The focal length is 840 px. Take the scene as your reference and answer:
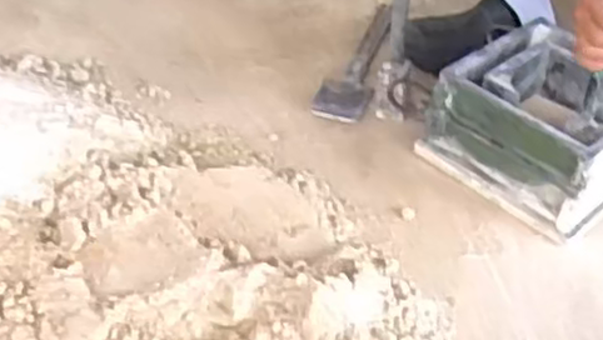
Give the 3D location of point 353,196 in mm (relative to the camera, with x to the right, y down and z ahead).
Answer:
(66, 34, 1070)

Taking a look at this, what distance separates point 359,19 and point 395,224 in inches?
18.66

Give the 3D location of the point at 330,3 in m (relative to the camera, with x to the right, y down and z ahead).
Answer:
(0.050, -0.283, 1.427)

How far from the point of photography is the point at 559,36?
1144mm

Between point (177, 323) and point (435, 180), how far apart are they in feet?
1.26

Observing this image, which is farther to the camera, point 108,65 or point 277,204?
point 108,65

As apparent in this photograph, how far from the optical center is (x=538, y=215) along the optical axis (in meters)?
1.01

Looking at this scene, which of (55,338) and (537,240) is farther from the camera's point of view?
(537,240)

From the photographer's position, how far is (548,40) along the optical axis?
1.14 m

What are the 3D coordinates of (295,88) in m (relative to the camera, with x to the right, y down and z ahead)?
(-0.008, -0.123, 1.270)

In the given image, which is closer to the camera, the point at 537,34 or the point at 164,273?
the point at 164,273

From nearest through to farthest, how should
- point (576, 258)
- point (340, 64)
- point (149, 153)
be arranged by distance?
point (576, 258), point (149, 153), point (340, 64)

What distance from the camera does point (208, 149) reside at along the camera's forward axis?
113.9 centimetres

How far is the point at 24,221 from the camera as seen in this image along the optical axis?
0.95m

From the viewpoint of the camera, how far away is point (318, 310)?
2.820ft

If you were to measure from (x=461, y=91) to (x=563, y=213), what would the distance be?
0.638ft

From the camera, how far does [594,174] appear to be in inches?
39.32

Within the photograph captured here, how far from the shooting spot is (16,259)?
0.90m

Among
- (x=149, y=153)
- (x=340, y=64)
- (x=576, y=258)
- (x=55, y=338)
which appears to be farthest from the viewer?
(x=340, y=64)

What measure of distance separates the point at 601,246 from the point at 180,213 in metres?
0.50

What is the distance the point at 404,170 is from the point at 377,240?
131 millimetres

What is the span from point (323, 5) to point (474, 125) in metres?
0.48

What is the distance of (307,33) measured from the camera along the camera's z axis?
54.29 inches
